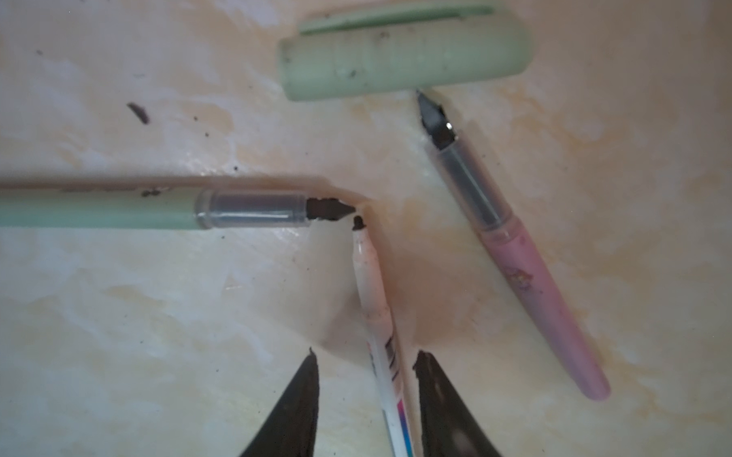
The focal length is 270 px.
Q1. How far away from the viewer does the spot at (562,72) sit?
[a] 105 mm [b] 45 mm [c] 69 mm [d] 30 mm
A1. [c]

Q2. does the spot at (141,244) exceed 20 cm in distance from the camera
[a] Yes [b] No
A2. [b]

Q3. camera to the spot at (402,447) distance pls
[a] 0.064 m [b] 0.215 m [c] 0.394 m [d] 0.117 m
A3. [d]

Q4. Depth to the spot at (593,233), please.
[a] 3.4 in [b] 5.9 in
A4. [a]

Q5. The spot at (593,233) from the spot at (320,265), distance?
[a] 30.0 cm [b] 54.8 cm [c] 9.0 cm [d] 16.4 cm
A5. [c]

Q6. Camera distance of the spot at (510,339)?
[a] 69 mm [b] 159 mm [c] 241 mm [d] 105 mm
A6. [d]

